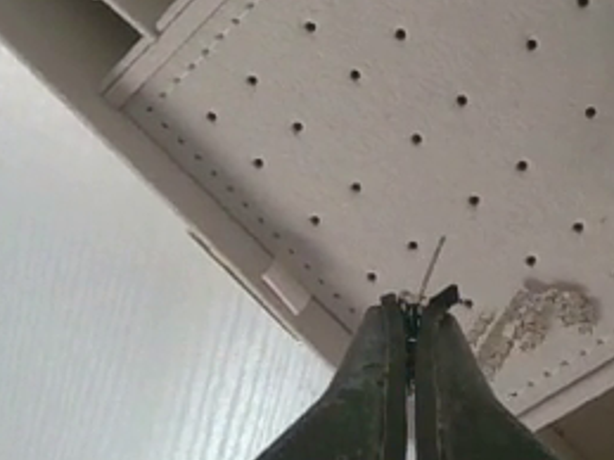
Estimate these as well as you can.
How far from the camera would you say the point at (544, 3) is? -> Depth: 17.0 centimeters.
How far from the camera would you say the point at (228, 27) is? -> Depth: 19.0 centimeters.
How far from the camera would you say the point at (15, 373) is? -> Depth: 36.9 centimeters.
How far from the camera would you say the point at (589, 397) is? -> Depth: 20.2 centimeters.
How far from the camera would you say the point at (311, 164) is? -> Depth: 20.0 centimeters.
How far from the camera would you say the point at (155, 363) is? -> Depth: 34.6 centimeters.
